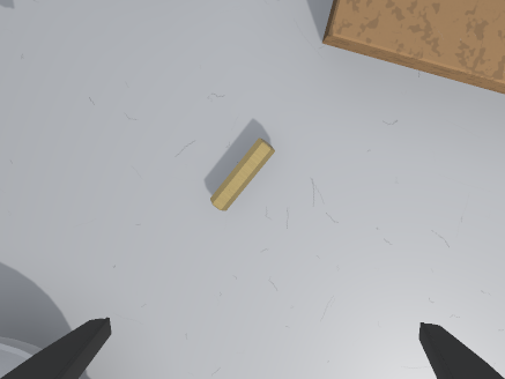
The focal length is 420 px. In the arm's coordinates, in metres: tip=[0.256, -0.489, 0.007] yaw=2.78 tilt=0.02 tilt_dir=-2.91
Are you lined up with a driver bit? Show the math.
Driver bit: pixel (242, 175)
Where the gripper would land: (273, 235)
Error right in the image ≈ -0.013 m
Error up in the image ≈ 0.031 m
Image right, in the arm's axes = (cos(yaw), sin(yaw)) = (cos(2.78), sin(2.78)) = (-0.935, 0.354)
Image up, in the arm's axes = (-sin(yaw), cos(yaw)) = (-0.354, -0.935)
Move = error right · image right + error up · image up = -0.013 · (-0.935, 0.354) + 0.031 · (-0.354, -0.935) = (0.001, -0.034) m
New position = tip + move = (0.256, -0.489) + (0.001, -0.034) = (0.257, -0.523) m
Distance to move = √(0.001² + (-0.034)²) = 0.034 m
Lined up (within 0.02 m)? 0.034 ≥ 0.02, so no
